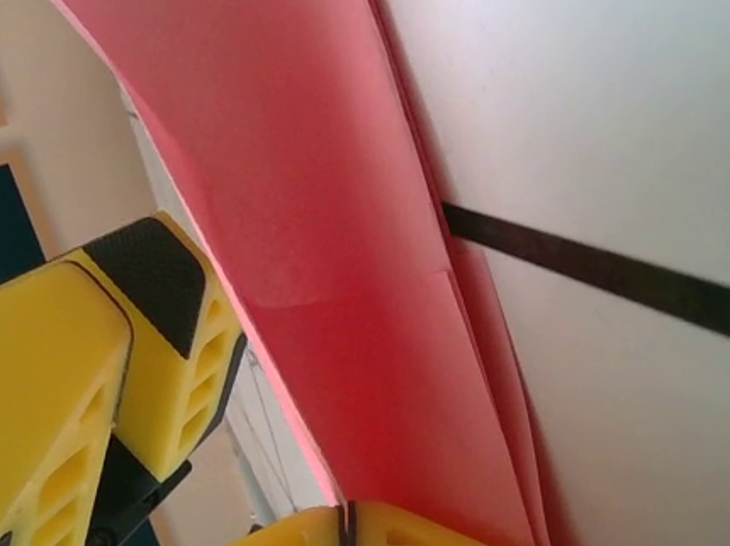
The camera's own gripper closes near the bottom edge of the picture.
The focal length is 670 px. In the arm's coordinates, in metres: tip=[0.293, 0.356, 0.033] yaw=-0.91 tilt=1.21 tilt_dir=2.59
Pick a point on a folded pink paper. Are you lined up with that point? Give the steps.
Folded pink paper: at (301, 170)
Where the gripper would land if lowered vertically: (479, 488)
Gap right in the picture ≈ -0.026 m
Gap up in the picture ≈ 0.043 m
Picture right, in the arm's axes = (cos(yaw), sin(yaw)) = (cos(-0.91), sin(-0.91)) = (0.614, -0.790)
Picture up, in the arm's axes = (-sin(yaw), cos(yaw)) = (0.790, 0.614)
Move = gap right × picture right + gap up × picture up = -0.026 × (0.614, -0.790) + 0.043 × (0.790, 0.614) = (0.018, 0.047) m
New position = tip + move = (0.293, 0.356) + (0.018, 0.047) = (0.311, 0.403) m
Distance to move = √(0.018² + 0.047²) = 0.050 m
Lined up (within 0.02 m)? 0.050 ≥ 0.02, so no
